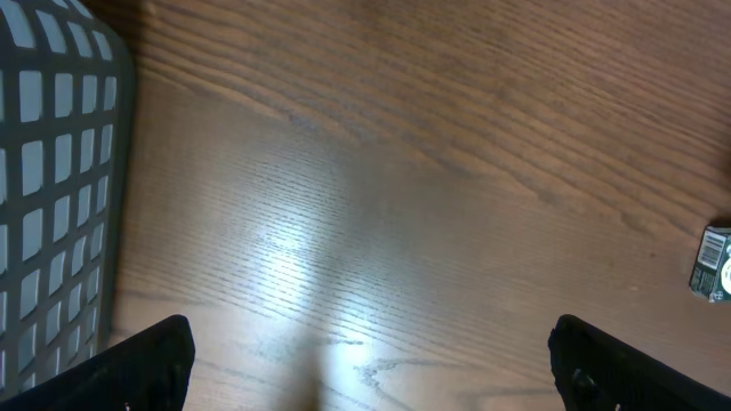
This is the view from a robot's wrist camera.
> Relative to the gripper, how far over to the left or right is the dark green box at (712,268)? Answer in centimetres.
31.2 to the right
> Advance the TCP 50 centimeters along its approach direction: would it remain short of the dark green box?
no
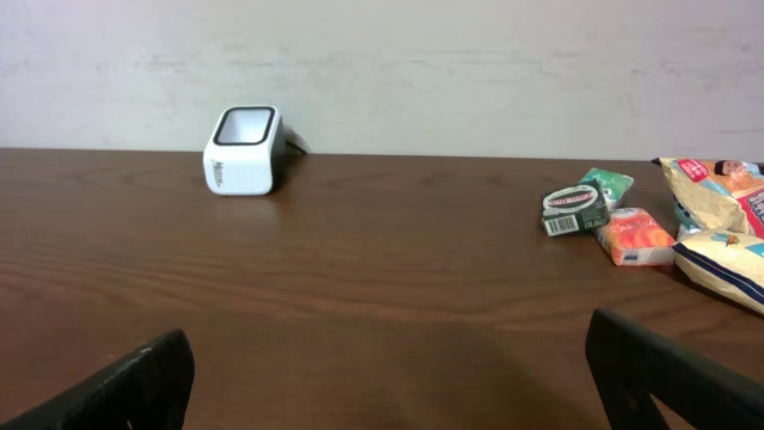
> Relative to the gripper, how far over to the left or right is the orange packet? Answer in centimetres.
24.4 to the right
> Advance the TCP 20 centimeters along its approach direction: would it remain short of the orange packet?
yes
